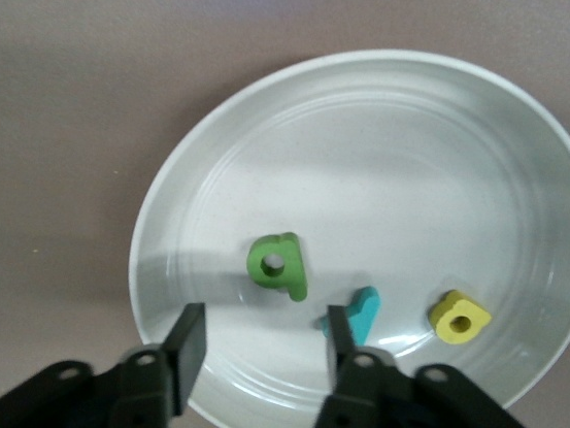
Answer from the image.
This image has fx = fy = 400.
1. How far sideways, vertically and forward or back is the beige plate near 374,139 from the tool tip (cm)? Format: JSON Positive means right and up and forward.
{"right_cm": 4.5, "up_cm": 7.7, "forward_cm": 1.5}
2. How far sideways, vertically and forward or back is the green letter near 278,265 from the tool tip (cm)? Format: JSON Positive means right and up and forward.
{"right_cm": 0.4, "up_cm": 1.8, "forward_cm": 2.4}
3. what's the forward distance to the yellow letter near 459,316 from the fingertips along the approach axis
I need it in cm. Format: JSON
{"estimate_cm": 3.6}
